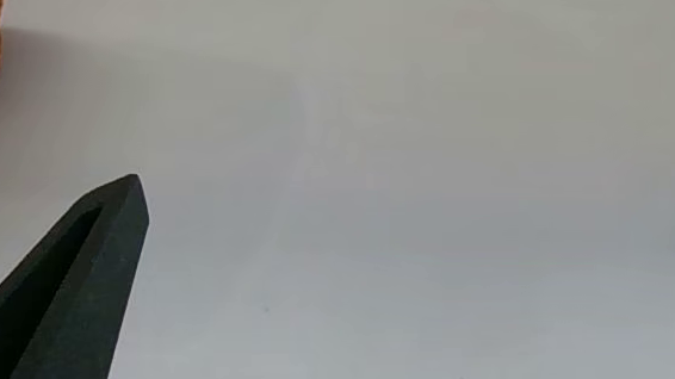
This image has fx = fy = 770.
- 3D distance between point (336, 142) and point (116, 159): 12.1 cm
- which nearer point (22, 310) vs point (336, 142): point (22, 310)
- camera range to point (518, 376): 33.0 cm
